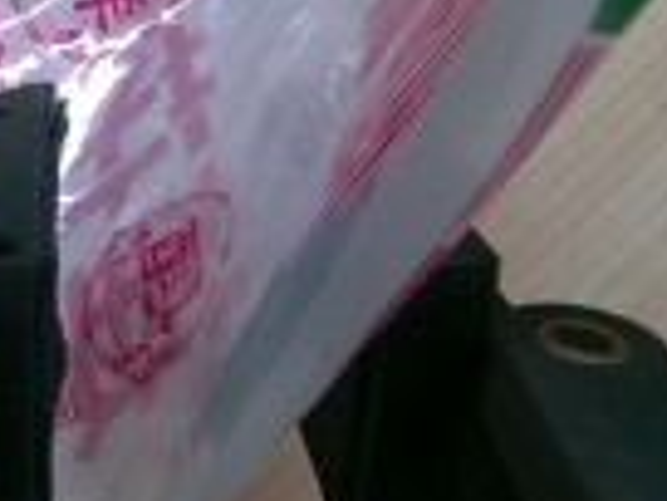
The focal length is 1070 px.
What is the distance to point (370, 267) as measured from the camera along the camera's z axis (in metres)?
0.077

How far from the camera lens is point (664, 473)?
0.068 metres

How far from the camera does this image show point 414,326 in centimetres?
8.3

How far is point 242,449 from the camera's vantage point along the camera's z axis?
0.087 metres

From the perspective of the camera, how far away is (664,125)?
0.158 metres

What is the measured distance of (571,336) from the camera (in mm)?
83

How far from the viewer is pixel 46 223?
81mm

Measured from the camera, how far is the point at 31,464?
0.081 metres

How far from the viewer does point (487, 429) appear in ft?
0.267
